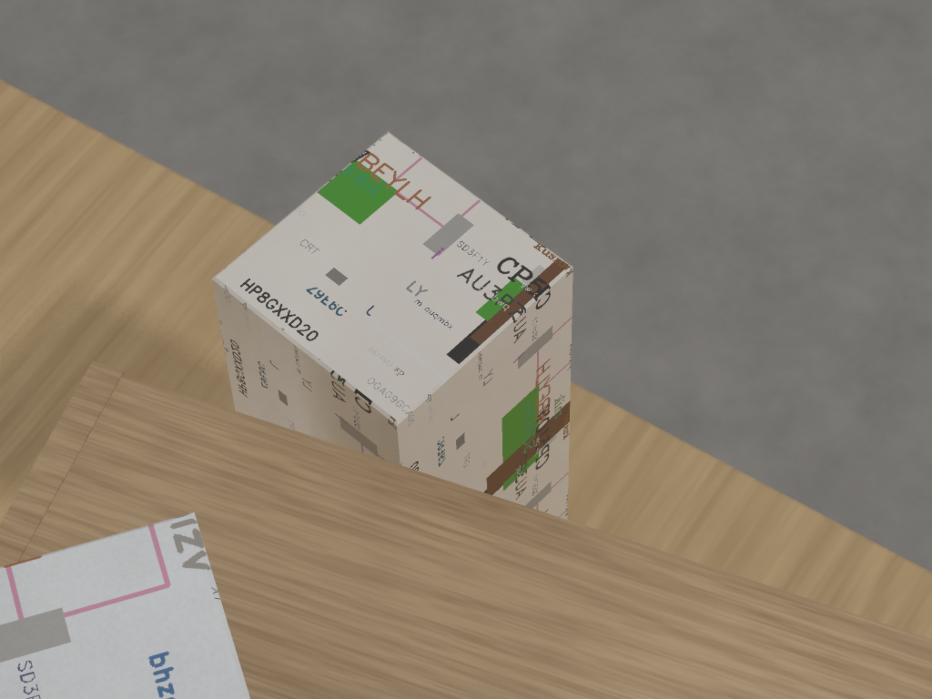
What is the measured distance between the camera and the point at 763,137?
205.5 cm

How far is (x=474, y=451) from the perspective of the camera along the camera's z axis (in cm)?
69.7

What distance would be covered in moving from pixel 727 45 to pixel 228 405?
1.30 metres

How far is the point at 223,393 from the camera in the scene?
34.53 inches

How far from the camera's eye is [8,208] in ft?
3.03

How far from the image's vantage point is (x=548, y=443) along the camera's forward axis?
735mm

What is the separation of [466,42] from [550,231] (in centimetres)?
20.6

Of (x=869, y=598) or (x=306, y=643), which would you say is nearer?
(x=306, y=643)

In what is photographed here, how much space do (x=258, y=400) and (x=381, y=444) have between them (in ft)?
0.19

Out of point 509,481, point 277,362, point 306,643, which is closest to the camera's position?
point 306,643

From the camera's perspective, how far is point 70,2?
7.058 feet

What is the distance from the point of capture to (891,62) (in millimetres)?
2096

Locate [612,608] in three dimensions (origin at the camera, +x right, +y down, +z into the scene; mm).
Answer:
(29, 50, 499)

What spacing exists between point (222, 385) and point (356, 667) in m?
0.39

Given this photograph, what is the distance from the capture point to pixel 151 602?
1.392ft

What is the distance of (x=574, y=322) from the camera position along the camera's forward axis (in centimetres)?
195.9

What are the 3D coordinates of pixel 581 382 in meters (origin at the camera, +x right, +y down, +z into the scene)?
(0.086, 0.025, 1.928)

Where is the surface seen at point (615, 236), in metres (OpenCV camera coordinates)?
(0.117, -0.088, 2.004)

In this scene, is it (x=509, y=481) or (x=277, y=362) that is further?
(x=509, y=481)

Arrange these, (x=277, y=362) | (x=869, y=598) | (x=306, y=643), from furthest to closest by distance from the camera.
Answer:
(x=869, y=598)
(x=277, y=362)
(x=306, y=643)

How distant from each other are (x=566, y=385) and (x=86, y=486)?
0.749 ft

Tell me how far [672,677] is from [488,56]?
1646 millimetres
